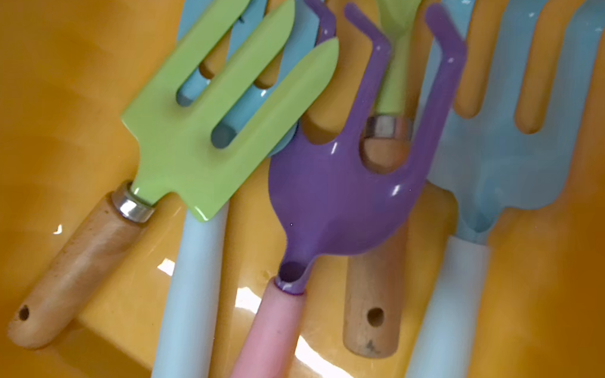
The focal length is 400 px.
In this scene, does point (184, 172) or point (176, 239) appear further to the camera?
point (176, 239)

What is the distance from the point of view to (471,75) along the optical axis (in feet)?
0.547

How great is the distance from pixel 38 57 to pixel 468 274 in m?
0.198

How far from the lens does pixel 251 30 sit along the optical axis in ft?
0.586

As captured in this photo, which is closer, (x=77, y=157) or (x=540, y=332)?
(x=540, y=332)

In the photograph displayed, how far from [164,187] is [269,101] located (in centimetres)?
5.8

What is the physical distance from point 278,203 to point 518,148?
0.102 meters

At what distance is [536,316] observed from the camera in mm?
155

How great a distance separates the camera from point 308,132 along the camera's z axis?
0.597 ft

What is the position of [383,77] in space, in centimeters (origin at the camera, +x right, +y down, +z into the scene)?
(3.3, -4.1, 15.8)

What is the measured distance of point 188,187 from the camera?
175 millimetres

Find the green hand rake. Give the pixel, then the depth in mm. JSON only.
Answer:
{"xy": [208, 129], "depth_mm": 172}

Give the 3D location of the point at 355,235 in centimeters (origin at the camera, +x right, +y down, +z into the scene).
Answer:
(2.1, 1.6, 15.2)

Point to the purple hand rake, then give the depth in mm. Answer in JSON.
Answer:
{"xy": [333, 196], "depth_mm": 158}

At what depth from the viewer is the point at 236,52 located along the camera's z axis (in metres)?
0.171

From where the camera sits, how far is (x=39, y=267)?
0.210 meters

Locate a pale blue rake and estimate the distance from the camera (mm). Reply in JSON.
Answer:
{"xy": [186, 315], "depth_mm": 178}

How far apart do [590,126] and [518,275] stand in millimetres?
64

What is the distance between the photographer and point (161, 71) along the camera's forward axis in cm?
17.8

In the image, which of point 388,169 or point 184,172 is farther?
point 184,172
